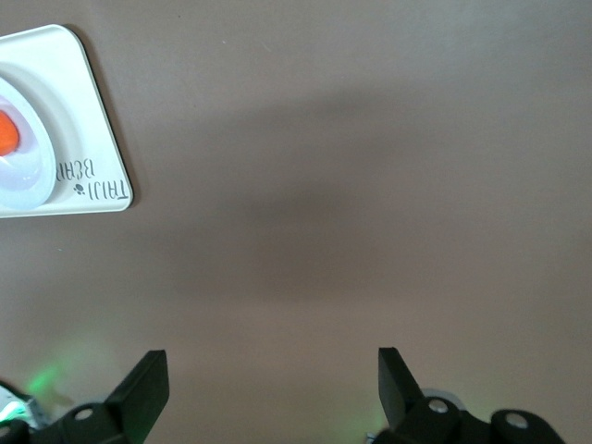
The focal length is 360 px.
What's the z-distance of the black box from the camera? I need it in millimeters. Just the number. Not in the image.
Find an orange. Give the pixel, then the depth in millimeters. x=6, y=132, 548mm
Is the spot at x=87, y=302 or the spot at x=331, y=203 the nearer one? spot at x=331, y=203
